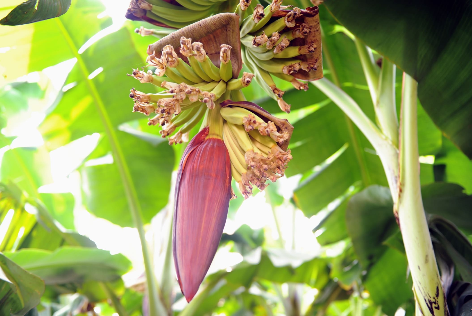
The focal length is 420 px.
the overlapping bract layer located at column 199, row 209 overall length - 247 millimeters
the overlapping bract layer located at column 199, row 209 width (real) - 74 millimeters
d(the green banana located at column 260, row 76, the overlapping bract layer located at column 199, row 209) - 333 millimeters
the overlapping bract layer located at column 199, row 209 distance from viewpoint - 587 millimeters
